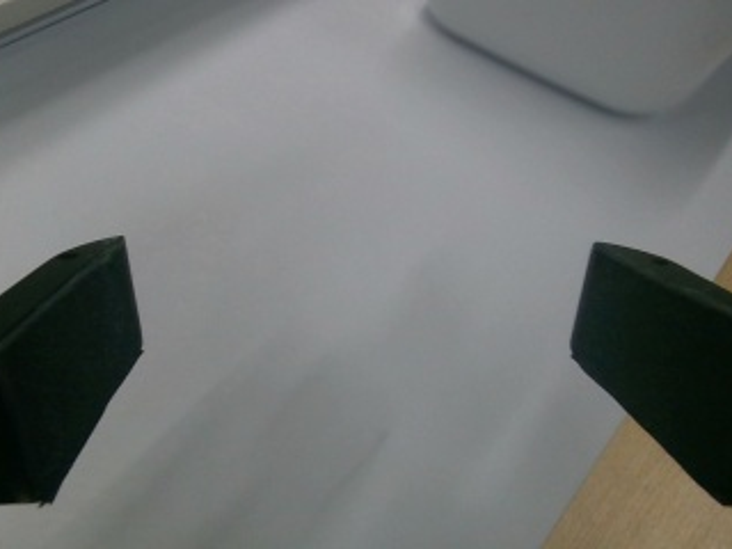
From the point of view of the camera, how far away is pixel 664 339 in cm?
7.9

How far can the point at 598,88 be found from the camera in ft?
0.67

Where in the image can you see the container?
[618,46]

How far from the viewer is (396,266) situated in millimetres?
158

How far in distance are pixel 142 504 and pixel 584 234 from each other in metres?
0.16

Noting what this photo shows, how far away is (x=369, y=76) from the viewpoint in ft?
0.66

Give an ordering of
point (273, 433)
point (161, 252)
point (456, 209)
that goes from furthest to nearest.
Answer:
point (456, 209) → point (161, 252) → point (273, 433)

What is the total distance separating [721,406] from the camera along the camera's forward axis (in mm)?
70

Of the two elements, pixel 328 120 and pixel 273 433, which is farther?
pixel 328 120

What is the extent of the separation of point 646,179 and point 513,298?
0.261ft

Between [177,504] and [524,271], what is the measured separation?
0.399 ft

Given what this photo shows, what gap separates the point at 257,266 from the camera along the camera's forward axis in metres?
0.15

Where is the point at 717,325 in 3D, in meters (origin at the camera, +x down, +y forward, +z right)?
(0.007, 0.071, 0.047)

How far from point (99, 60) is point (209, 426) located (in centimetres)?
15.3

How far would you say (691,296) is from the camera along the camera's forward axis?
0.07 metres

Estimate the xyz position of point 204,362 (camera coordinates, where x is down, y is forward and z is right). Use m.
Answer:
(0.024, 0.134, -0.045)

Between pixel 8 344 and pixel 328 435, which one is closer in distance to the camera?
pixel 8 344

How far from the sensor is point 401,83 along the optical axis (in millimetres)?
202
